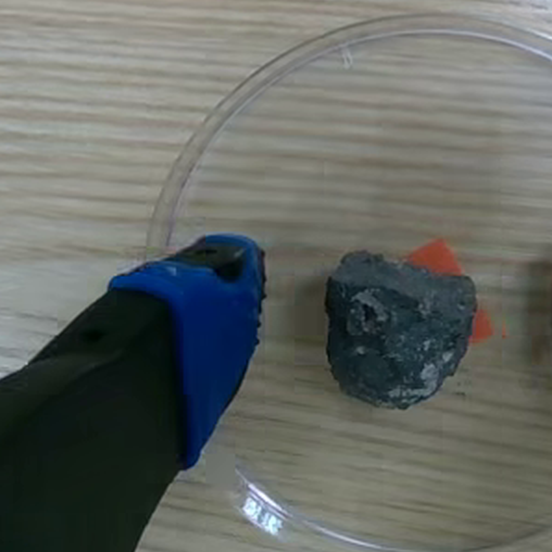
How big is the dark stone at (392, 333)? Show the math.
Physical span ≈ 2.3 cm
Edges: (375, 404), (409, 266)
Apparent span = √((409 − 375)² + (404 − 266)²) = 142 px
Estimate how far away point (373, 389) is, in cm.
11.5
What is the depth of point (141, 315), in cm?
9.8
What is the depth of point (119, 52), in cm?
13.0
